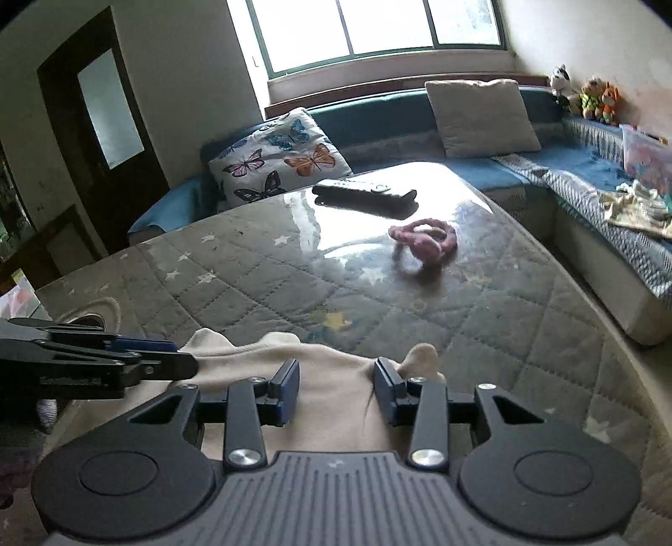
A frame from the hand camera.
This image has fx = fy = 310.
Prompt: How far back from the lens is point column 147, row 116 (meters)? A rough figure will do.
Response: 1.5 metres

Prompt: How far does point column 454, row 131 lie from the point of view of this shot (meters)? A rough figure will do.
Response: 1.5 metres

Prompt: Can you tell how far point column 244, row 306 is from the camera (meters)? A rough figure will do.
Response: 0.3 metres

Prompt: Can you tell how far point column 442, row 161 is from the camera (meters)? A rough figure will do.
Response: 1.5 metres

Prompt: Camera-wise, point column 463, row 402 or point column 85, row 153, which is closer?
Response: point column 463, row 402

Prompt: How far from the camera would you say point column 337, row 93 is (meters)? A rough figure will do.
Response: 1.8 metres

